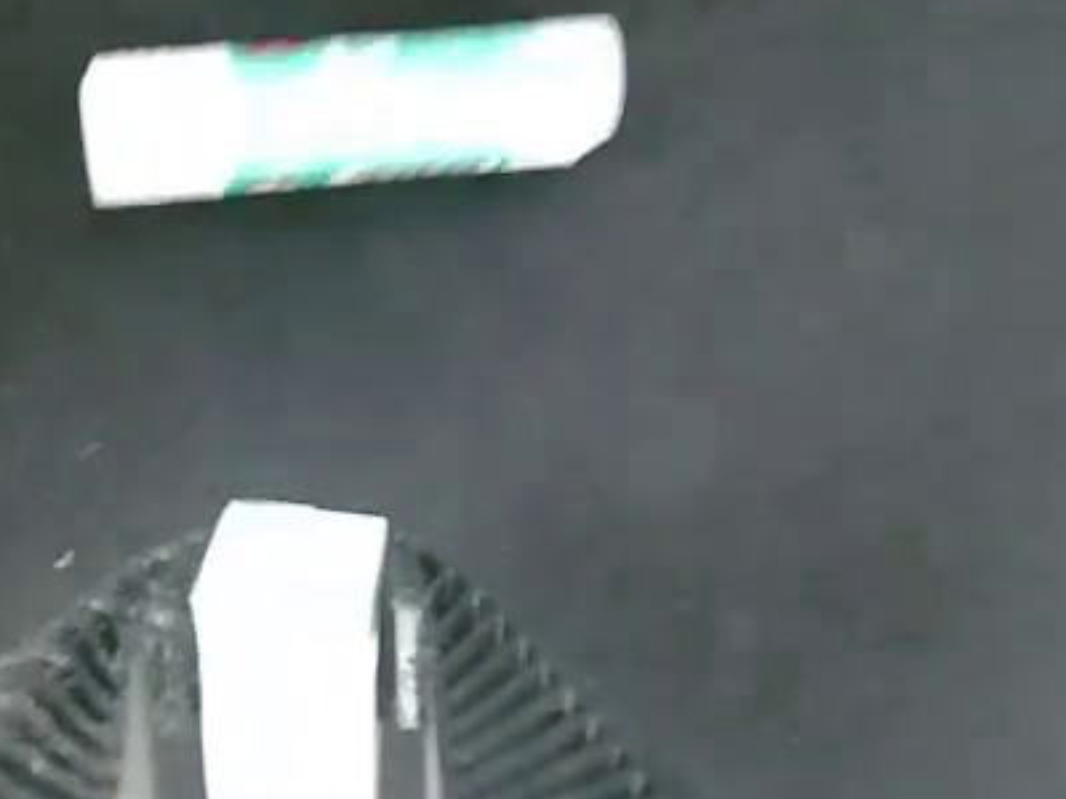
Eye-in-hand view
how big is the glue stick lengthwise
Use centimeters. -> 9.5 cm
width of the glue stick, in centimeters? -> 2.5 cm
